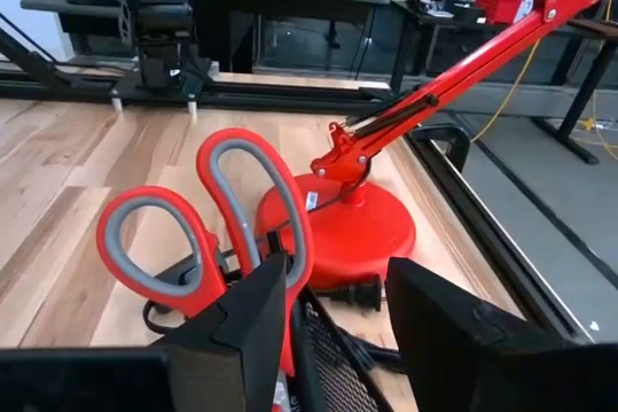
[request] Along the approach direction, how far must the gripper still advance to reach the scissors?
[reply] 0.029 m
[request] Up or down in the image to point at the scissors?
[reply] Down
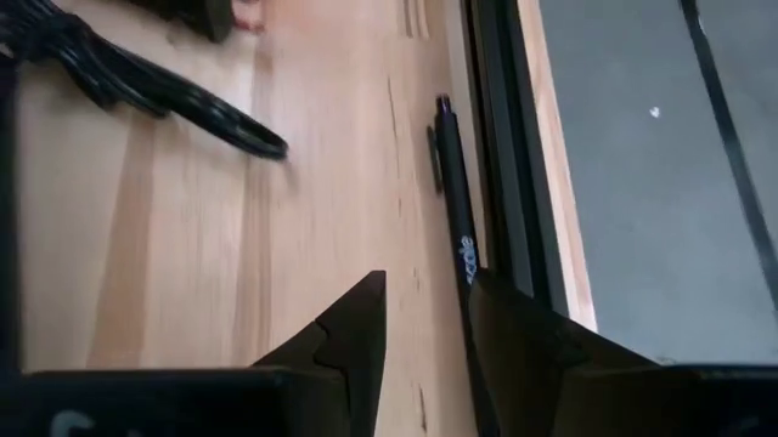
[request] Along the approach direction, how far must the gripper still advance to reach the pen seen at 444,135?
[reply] 0.077 m
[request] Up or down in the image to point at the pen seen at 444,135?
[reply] Up
